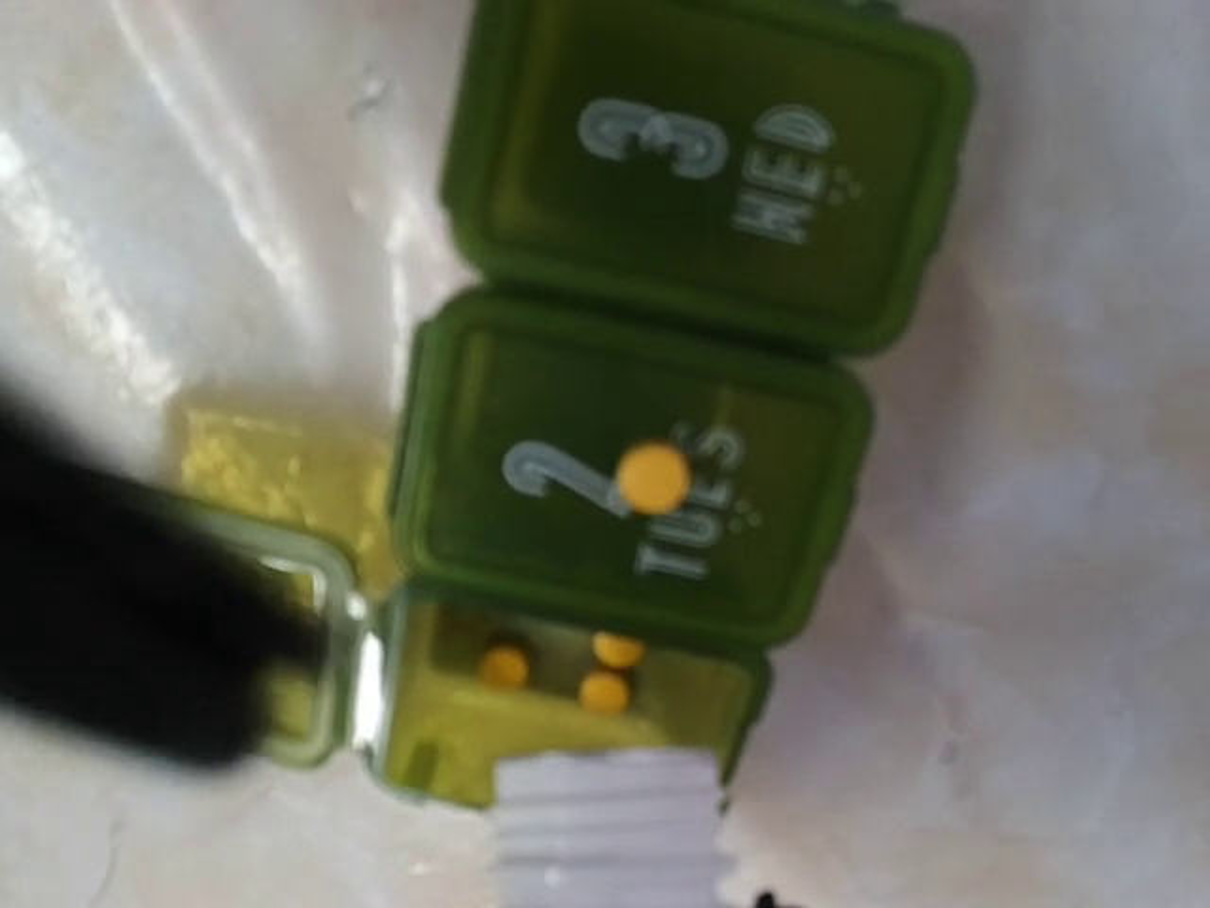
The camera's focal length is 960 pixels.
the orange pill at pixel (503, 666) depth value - 4 inches
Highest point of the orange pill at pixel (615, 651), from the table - 1 inch
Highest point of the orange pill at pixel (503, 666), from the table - 1 inch
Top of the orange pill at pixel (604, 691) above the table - 1 inch
